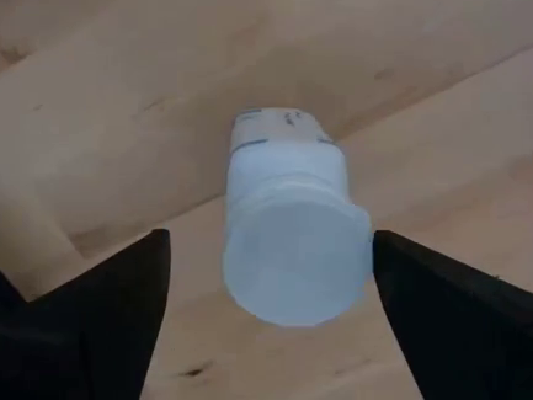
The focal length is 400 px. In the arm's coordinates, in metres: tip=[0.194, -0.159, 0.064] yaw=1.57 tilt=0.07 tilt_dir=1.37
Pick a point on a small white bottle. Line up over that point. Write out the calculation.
Small white bottle: pixel (292, 234)
Going straight down, the gripper lands at: (276, 251)
Offset right in the picture: about 0.003 m
Offset up in the picture: about 0.008 m
Picture right, in the arm's axes = (cos(yaw), sin(yaw)) = (cos(1.57), sin(1.57)) = (0.001, 1.000)
Picture up, in the arm's axes = (-sin(yaw), cos(yaw)) = (-1.000, 0.001)
Move = offset right * picture right + offset up * picture up = 0.003 * (0.001, 1.000) + 0.008 * (-1.000, 0.001) = (-0.008, 0.003) m
New position = tip + move = (0.194, -0.159) + (-0.008, 0.003) = (0.186, -0.156) m
Distance to move = sqrt((-0.008)^2 + 0.003^2) = 0.009 m
Lined up before the move (within 0.02 m)? 0.009 < 0.02, so yes
